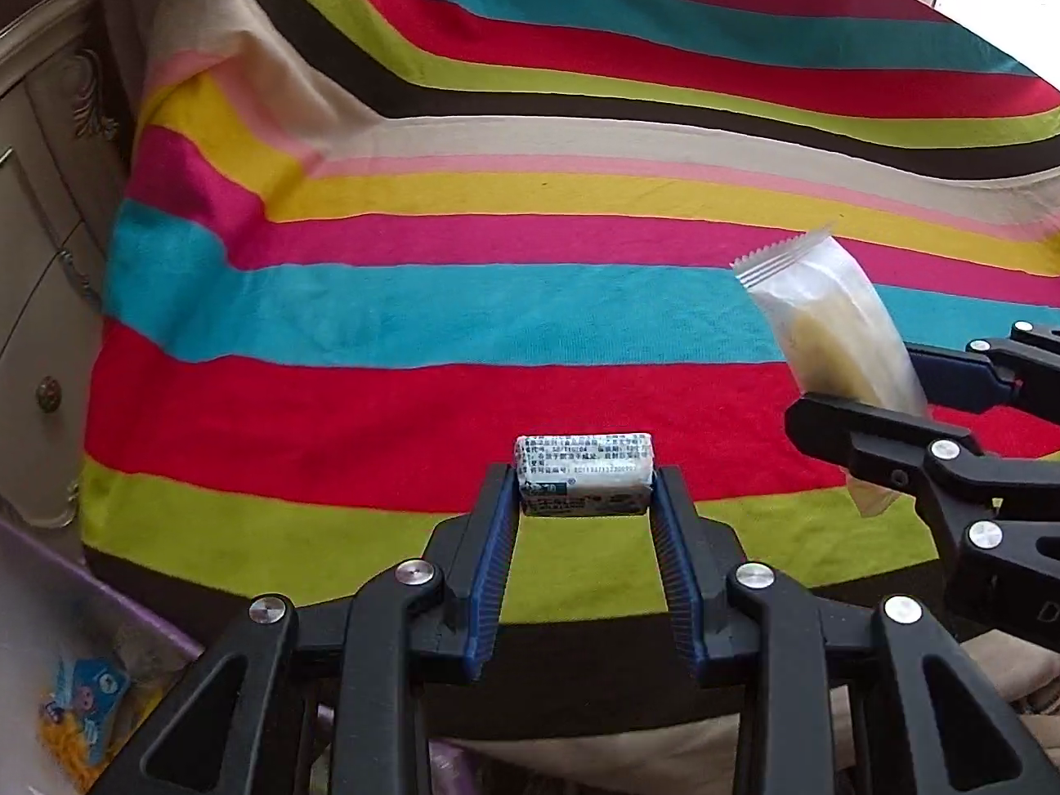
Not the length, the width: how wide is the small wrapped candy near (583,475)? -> Approx. 0.8 inches.
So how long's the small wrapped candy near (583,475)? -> Approx. 1.2 inches.
